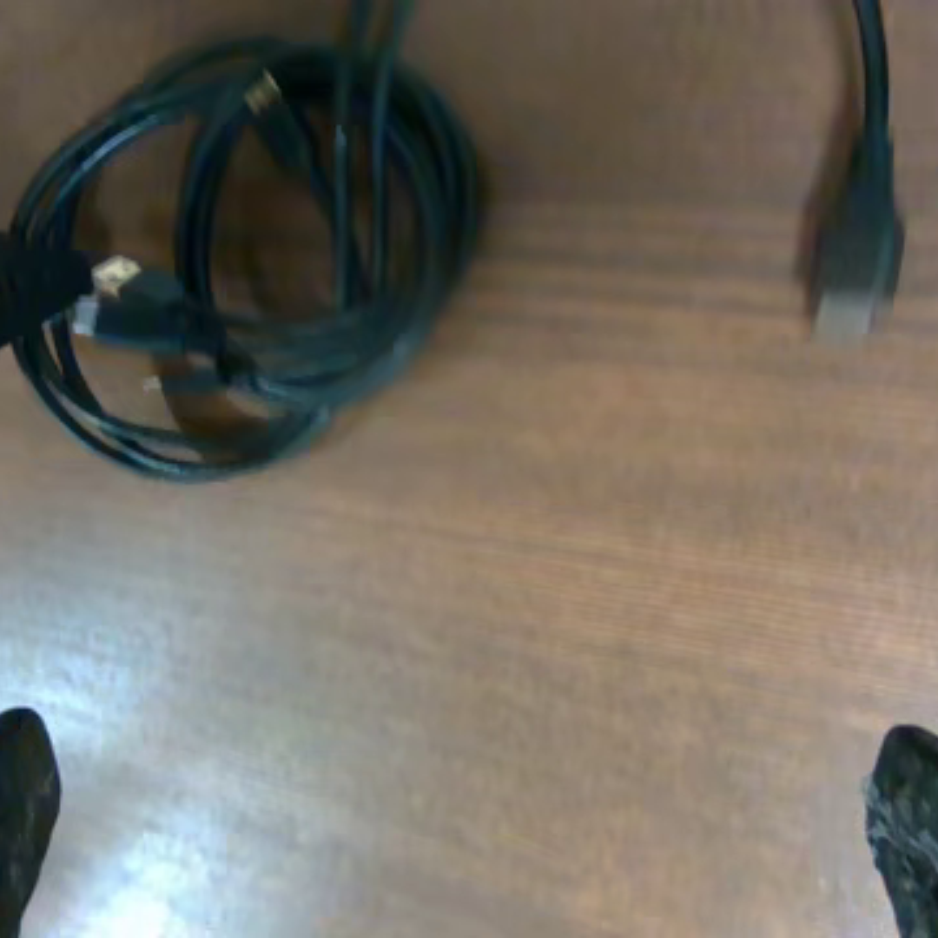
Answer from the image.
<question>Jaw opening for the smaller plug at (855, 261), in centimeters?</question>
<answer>2.1 centimeters.</answer>
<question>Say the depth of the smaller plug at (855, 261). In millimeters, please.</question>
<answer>224 millimeters.</answer>
